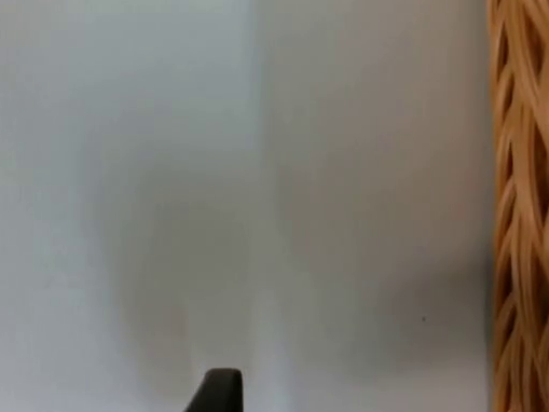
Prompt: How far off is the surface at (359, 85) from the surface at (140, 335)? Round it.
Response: 7cm

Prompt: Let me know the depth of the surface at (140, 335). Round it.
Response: 13cm

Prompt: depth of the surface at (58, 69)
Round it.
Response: 12cm

